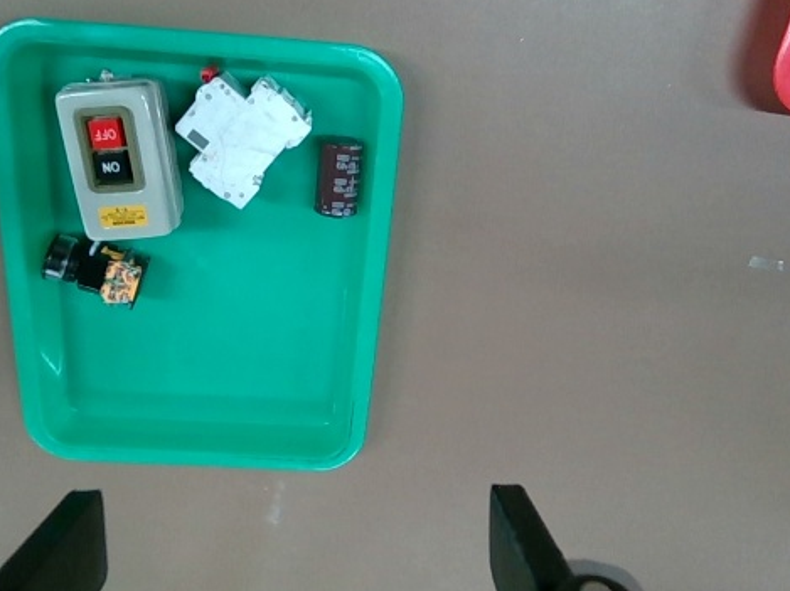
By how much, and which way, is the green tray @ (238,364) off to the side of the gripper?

73 mm to the left.

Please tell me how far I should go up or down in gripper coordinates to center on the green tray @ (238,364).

58 mm down.

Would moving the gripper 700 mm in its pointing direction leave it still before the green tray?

No.

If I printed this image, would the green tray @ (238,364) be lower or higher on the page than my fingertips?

Higher.

